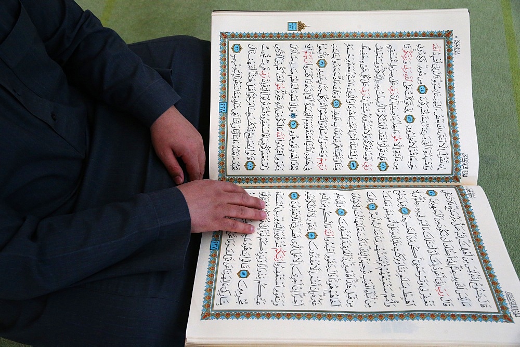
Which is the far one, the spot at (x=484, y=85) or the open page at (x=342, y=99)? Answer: the spot at (x=484, y=85)
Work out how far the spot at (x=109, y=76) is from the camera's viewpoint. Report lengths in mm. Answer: 997 mm
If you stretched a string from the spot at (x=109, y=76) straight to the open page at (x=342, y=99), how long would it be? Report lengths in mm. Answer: 372 mm
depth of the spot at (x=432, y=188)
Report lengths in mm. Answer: 980 mm
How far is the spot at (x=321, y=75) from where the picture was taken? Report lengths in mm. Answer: 1048 mm
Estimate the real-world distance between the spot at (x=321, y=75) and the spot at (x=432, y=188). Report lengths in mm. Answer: 256 mm
